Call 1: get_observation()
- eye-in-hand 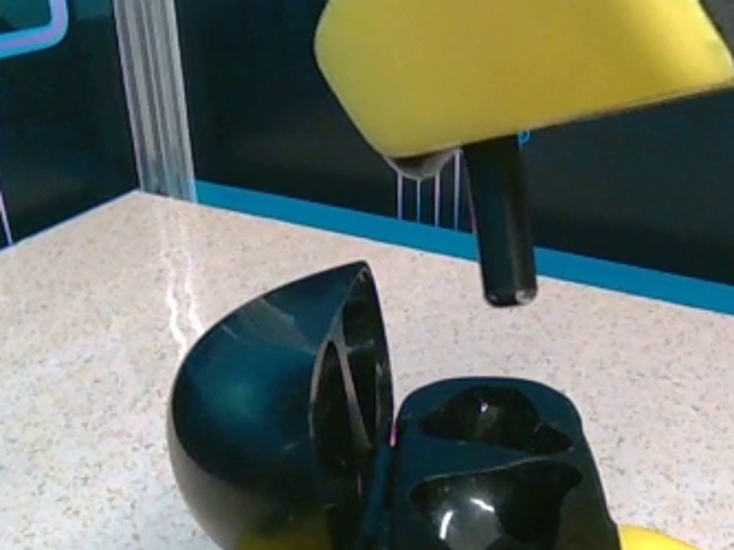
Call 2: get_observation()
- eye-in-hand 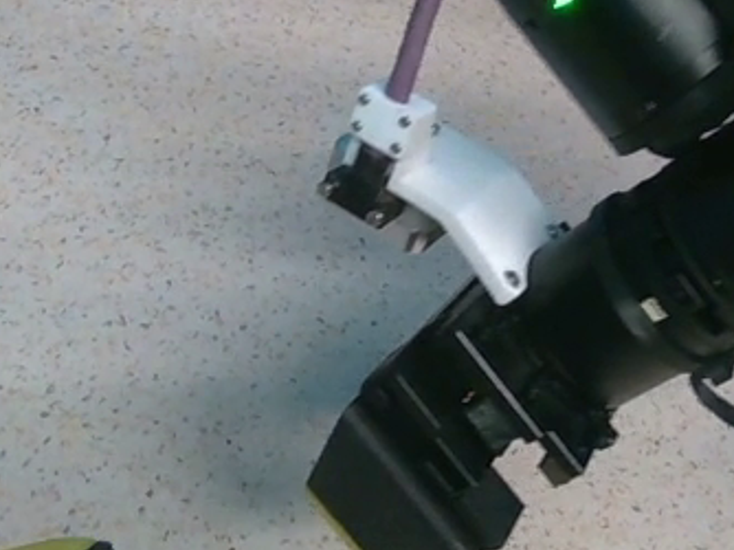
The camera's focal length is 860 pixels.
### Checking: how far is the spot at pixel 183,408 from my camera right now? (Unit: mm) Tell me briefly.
366 mm from the camera.

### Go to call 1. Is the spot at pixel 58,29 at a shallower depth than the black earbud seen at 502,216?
no

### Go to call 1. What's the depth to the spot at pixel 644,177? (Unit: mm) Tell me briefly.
649 mm or so.

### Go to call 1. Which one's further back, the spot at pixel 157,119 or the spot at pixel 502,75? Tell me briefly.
the spot at pixel 157,119

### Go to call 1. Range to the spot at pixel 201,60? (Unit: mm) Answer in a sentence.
The spot at pixel 201,60 sits about 824 mm away.

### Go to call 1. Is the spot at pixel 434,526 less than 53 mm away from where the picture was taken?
no

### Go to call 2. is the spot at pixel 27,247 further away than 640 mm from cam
no

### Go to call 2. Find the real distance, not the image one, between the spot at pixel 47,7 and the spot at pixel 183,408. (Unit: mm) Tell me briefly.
Best guess: 270 mm.

